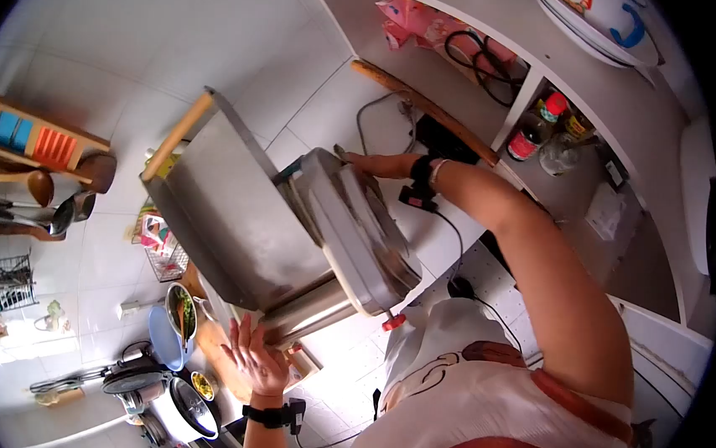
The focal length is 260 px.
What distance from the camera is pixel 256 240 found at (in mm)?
354

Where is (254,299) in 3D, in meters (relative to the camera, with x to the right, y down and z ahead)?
(-0.169, 0.124, 0.387)

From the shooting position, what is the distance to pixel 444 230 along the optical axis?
58.4 centimetres

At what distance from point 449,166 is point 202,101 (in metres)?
0.354

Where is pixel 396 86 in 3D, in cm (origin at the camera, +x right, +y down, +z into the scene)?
(10.6, -35.8, 60.1)

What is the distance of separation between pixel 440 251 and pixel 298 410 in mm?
451

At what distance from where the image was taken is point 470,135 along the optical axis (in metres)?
0.535

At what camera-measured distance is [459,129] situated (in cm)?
54.5

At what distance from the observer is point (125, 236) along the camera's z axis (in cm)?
49.5

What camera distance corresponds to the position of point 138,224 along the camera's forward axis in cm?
49.8

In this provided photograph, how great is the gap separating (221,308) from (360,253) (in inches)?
9.48

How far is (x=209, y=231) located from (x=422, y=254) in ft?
1.461

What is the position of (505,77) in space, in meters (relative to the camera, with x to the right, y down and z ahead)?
(0.376, -0.366, 0.490)

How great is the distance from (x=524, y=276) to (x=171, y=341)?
1280mm

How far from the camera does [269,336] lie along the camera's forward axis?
14.74 inches

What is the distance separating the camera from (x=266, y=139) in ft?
2.300

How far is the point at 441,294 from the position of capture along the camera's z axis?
118.4cm
